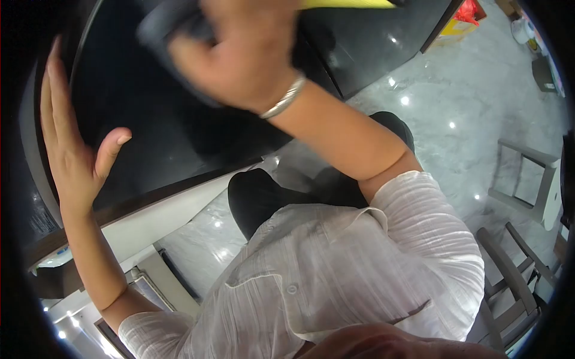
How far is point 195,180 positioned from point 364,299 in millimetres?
559

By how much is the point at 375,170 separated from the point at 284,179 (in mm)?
635

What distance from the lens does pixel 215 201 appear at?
3.903 feet

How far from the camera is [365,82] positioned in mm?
682

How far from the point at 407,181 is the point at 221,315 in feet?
0.931

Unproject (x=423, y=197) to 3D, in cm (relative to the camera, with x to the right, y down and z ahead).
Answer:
(15.6, 2.4, 18.3)

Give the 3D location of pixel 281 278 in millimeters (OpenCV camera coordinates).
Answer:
(-16, 116, 189)

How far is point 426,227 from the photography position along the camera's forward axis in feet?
0.517

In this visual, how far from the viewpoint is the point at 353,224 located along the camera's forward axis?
0.683ft

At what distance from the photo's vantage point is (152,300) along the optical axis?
1378 millimetres

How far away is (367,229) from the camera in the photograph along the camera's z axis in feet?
0.651

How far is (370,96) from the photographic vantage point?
69.3 centimetres

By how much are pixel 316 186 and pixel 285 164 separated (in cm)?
18.4

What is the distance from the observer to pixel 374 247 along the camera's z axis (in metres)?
0.174

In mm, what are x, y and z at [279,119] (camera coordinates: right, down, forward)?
(-15, -56, 172)

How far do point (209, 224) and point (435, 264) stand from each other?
1403mm

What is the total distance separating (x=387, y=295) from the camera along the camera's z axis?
0.133 metres
